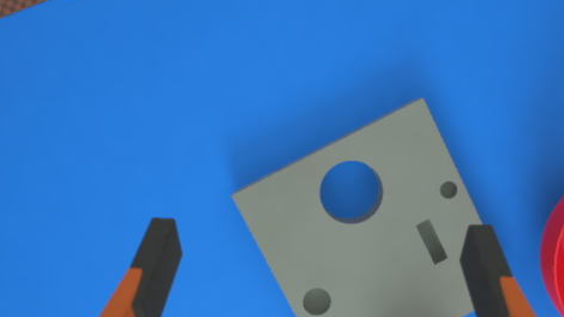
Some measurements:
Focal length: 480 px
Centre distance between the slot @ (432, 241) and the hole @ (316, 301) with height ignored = 0.111 m
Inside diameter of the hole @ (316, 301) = 0.024 m
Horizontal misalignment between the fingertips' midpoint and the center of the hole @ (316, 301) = 0.121 m
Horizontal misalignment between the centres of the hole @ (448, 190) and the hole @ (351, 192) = 0.083 m
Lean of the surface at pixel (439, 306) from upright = 90 deg
